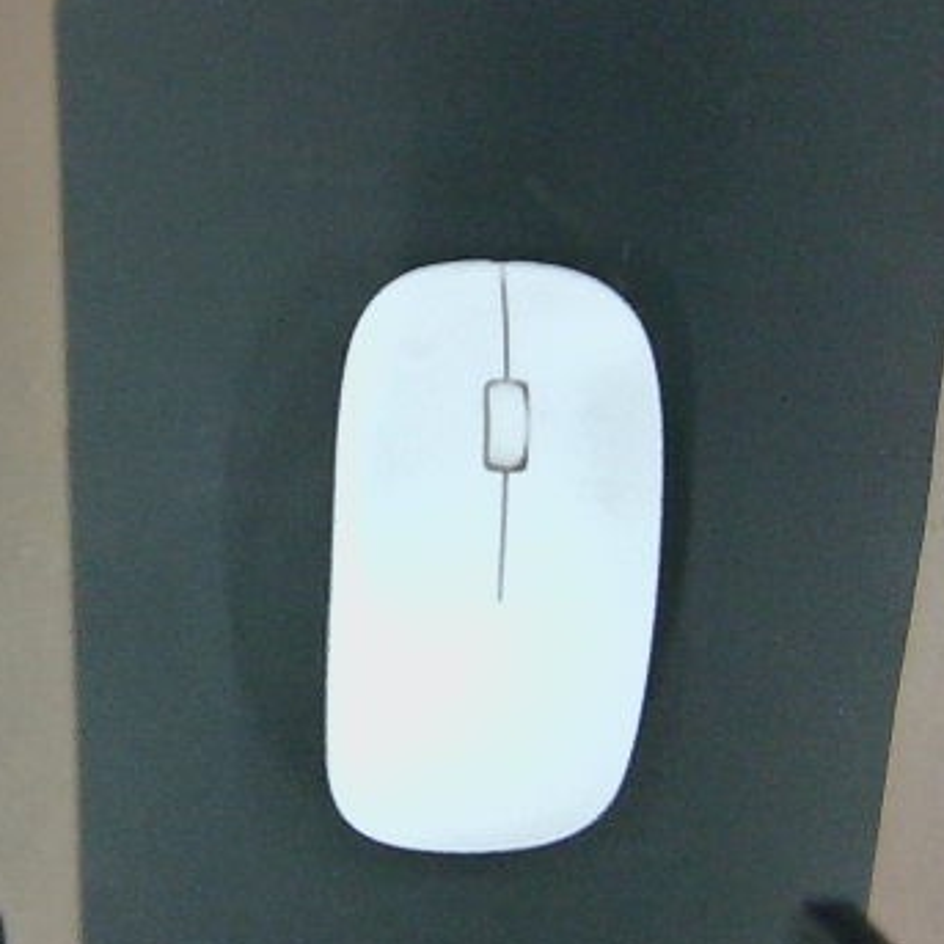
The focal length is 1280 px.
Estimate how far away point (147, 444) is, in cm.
23.7
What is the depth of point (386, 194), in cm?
22.8
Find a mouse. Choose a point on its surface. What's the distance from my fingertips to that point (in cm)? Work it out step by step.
Where the fingertips would meet: pixel (388, 937), depth ≈ 16.0 cm
Mouse: pixel (499, 394), depth ≈ 21.7 cm
Ahead = object depth − fingertip depth = 21.7 − 16.0 = 5.7 cm
Right of the fingertips ≈ 2.3 cm
Down from the fingertips ≈ -7.1 cm
Straight-line distance = √(ahead² + right² + down²) = √(5.7² + 2.3² + (-7.1)²) = 9.4 cm
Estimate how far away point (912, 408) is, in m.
0.242
